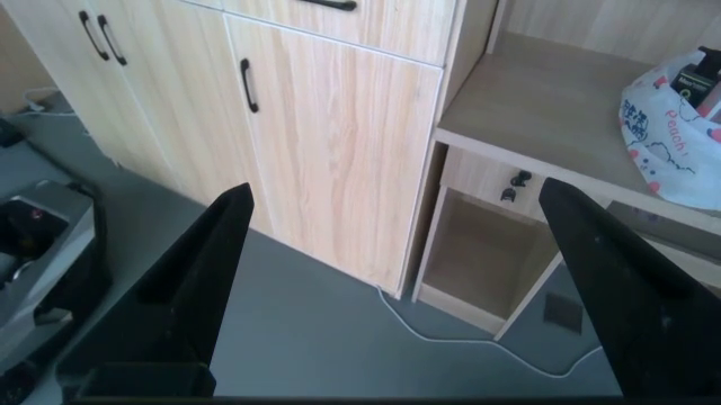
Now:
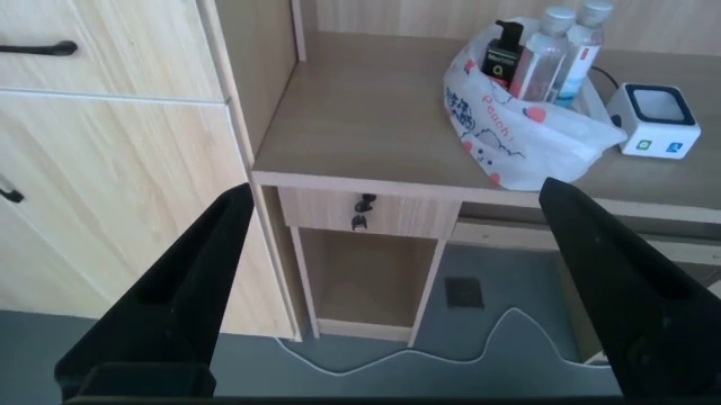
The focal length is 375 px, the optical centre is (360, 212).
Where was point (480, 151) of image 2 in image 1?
[645, 160]
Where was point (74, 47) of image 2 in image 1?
[354, 6]
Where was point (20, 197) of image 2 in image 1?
[257, 109]
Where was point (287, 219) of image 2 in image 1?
[443, 178]
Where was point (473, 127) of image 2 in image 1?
[644, 139]
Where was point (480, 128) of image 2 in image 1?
[651, 141]
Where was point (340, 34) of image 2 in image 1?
[526, 38]
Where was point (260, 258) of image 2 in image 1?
[406, 207]
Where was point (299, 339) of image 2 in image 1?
[398, 296]
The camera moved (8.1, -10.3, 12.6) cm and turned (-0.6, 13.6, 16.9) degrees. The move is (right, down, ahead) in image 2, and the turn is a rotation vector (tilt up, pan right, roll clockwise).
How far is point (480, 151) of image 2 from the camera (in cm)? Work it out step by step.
Match in image 1: (645, 160)
Lens distortion: small
With the camera's turn undone = (645, 160) rotated by (0.6, -13.6, -16.9) degrees = (502, 104)
Shift in y = 104 - 151 = -47 px
Pixels from centre = 104 - 212 = -108 px
Depth = (focal length · move down - pixels from centre · move ahead) / shift = (375 · (-10.3) - (-108) · 12.6) / (-47) = (-3862.5 - (-1360.8)) / (-47) = -2501.7 / (-47) = 53.2 cm
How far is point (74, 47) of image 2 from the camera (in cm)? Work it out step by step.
Match in image 1: (354, 6)
Lens distortion: small
With the camera's turn undone = (354, 6) rotated by (0.6, -13.6, -16.9) degrees = (199, 15)
Shift in x = 199 - 74 = 125 px
Pixels from centre = 199 - 360 = -161 px
Depth = (focal length · move right - pixels from centre · move ahead) / shift = (375 · 8.1 - (-161) · 12.6) / 125 = (3037.5 - (-2028.6)) / 125 = 5066.1 / 125 = 40.5 cm
